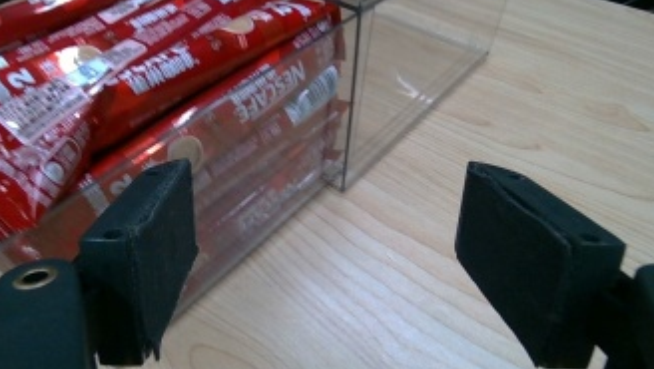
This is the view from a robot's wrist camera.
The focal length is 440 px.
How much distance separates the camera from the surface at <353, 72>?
0.189 m.

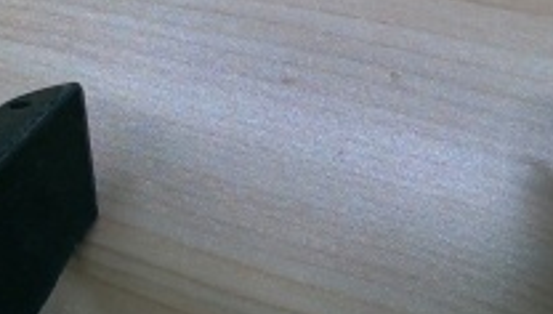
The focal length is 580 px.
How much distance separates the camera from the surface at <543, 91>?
0.108 m.

